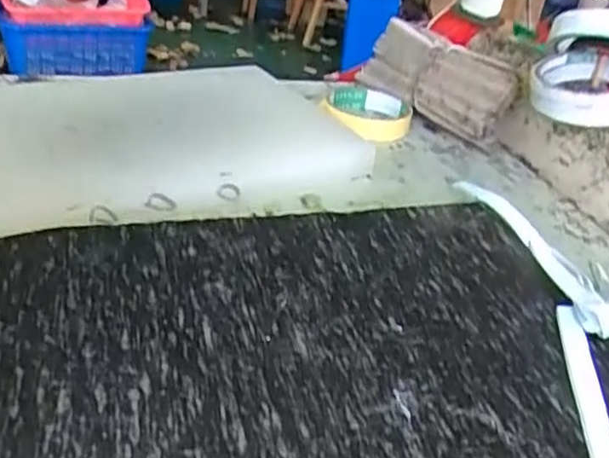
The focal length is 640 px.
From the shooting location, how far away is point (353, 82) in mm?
641

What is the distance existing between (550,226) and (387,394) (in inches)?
9.87

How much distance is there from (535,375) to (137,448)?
0.623 ft

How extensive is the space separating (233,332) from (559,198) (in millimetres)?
329

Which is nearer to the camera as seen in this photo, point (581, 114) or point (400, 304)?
point (400, 304)

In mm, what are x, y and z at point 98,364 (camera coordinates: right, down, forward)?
(-95, 63, 296)

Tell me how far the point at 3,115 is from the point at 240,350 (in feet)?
1.045

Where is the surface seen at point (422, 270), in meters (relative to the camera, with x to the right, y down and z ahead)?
(0.070, 0.025, 0.376)

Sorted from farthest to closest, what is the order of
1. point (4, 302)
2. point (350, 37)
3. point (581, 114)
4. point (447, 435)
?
point (350, 37) → point (581, 114) → point (4, 302) → point (447, 435)

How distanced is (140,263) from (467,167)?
1.009ft

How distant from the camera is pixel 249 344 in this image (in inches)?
12.39

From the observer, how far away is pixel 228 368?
0.300 metres

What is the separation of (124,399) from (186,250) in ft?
0.380

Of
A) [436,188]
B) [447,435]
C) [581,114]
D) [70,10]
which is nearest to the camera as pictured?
[447,435]

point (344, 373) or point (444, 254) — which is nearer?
point (344, 373)

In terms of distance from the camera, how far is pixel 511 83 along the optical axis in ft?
1.772

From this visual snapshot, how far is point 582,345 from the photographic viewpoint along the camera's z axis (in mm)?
330

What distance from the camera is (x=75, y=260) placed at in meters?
0.360

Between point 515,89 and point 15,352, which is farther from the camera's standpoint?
point 515,89

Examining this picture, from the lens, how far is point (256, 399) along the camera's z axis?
285 millimetres

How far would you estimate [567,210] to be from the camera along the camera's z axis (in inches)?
19.91

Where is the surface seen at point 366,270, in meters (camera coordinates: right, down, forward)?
(0.036, 0.024, 0.374)

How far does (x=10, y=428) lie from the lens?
261 mm
